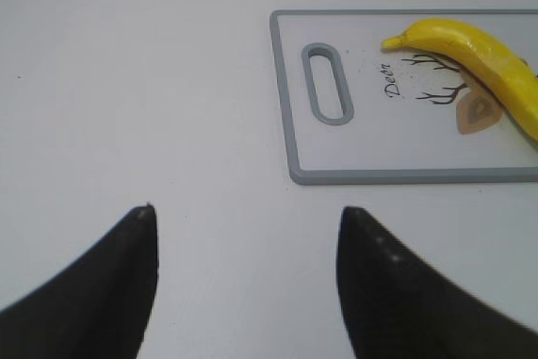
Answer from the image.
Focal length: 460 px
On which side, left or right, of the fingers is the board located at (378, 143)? right
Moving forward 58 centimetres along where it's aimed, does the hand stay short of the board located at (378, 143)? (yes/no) no
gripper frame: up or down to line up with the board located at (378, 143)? down
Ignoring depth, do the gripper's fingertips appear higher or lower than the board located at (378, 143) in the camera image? lower
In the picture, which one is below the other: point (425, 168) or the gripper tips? the gripper tips
